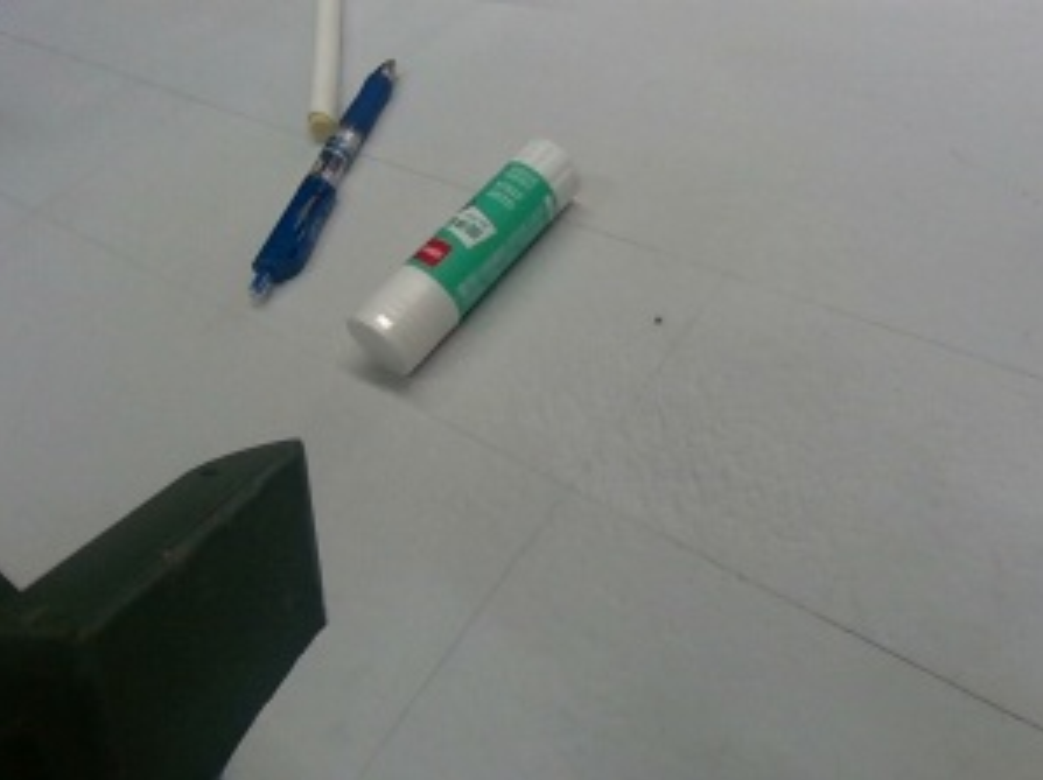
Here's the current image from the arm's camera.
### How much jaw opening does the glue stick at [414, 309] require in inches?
roughly 0.9in

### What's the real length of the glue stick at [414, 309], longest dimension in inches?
roughly 3.8in

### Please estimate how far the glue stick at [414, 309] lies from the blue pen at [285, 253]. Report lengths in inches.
roughly 3.2in

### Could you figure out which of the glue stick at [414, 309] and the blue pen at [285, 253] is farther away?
the blue pen

